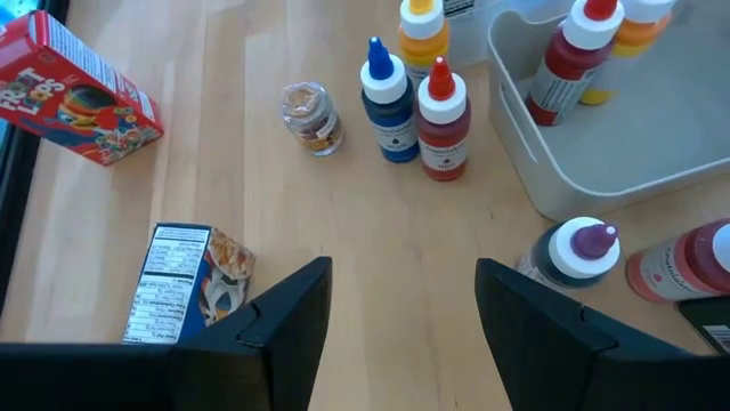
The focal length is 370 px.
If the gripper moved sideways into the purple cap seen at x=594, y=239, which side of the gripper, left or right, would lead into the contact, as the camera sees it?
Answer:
right
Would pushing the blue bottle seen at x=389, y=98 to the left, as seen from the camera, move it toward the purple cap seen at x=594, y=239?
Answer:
no
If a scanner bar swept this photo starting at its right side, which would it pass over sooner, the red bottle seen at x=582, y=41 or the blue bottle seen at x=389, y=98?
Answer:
the red bottle
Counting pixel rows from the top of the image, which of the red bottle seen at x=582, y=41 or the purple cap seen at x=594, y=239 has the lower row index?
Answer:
the red bottle
